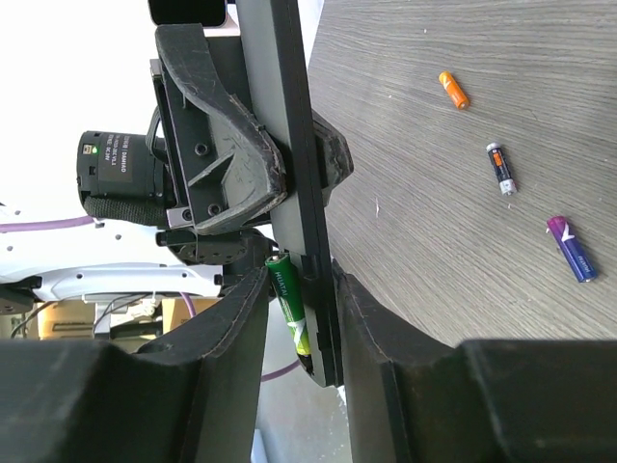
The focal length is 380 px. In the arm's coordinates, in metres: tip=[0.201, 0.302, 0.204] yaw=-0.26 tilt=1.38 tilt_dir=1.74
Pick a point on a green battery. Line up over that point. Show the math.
Green battery: at (283, 274)
Where the gripper would land: (585, 293)
Gap right in the image ≈ 0.004 m
Gap up in the image ≈ 0.000 m
Image right, in the arm's axes = (cos(yaw), sin(yaw)) = (cos(-0.26), sin(-0.26)) = (0.966, -0.257)
Image up, in the arm's axes = (-sin(yaw), cos(yaw)) = (0.257, 0.966)
Move = gap right × image right + gap up × image up = 0.004 × (0.966, -0.257) + 0.000 × (0.257, 0.966) = (0.004, -0.001) m
Target = tip + move = (0.201, 0.302) + (0.004, -0.001) = (0.205, 0.301) m
Distance to move = √(0.004² + (-0.001)²) = 0.004 m
Lined up to begin with (within 0.02 m)? 0.004 < 0.02, so yes
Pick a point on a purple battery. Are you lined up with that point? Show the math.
Purple battery: at (571, 246)
Where the gripper would land: (585, 293)
Gap right in the image ≈ 0.002 m
Gap up in the image ≈ 0.027 m
Image right, in the arm's axes = (cos(yaw), sin(yaw)) = (cos(-0.26), sin(-0.26)) = (0.966, -0.257)
Image up, in the arm's axes = (-sin(yaw), cos(yaw)) = (0.257, 0.966)
Move = gap right × image right + gap up × image up = 0.002 × (0.966, -0.257) + 0.027 × (0.257, 0.966) = (0.009, 0.026) m
Target = tip + move = (0.201, 0.302) + (0.009, 0.026) = (0.210, 0.328) m
Distance to move = √(0.009² + 0.026²) = 0.028 m
Lined up (within 0.02 m)? 0.028 ≥ 0.02, so no
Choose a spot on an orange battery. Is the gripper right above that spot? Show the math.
Orange battery: at (459, 98)
Where the gripper would land: (585, 293)
Gap right in the image ≈ -0.067 m
Gap up in the image ≈ 0.165 m
Image right, in the arm's axes = (cos(yaw), sin(yaw)) = (cos(-0.26), sin(-0.26)) = (0.966, -0.257)
Image up, in the arm's axes = (-sin(yaw), cos(yaw)) = (0.257, 0.966)
Move = gap right × image right + gap up × image up = -0.067 × (0.966, -0.257) + 0.165 × (0.257, 0.966) = (-0.022, 0.177) m
Target = tip + move = (0.201, 0.302) + (-0.022, 0.177) = (0.179, 0.479) m
Distance to move = √((-0.022)² + 0.177²) = 0.178 m
Lined up (within 0.02 m)? 0.178 ≥ 0.02, so no
